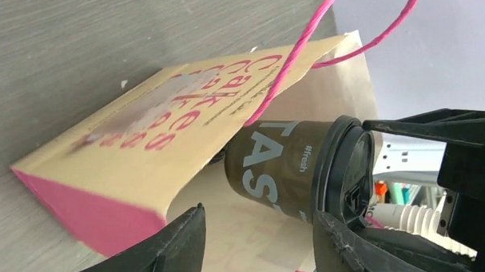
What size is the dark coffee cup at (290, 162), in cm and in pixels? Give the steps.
True size ~ 11.3 cm
Edge pixels: (226, 153), (372, 175)
Apparent size = sqrt((372 - 226)**2 + (175 - 153)**2) = 148 px
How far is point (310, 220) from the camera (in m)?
0.233
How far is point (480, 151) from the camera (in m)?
0.238
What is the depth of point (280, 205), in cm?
24.9
